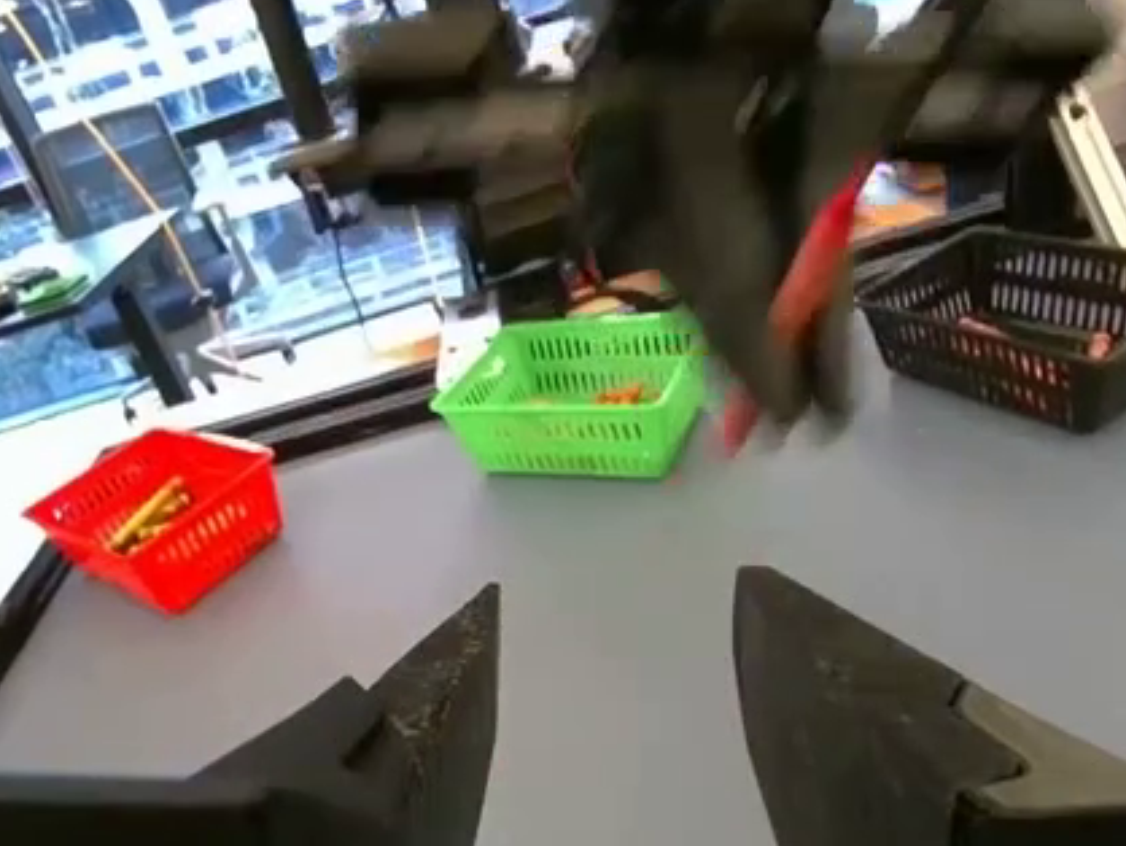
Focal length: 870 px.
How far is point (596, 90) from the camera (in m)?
0.195
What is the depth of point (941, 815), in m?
0.059
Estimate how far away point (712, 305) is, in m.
0.189
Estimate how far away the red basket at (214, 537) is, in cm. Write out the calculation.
Actual size: about 12.7 cm
Edges: (90, 572), (253, 445)
Apparent size = sqrt((253 - 90)^2 + (572 - 445)^2) = 207 px
Distance from the camera = focal length * actual size / apparent size = 870 * 12.7 / 207 = 53.4 cm
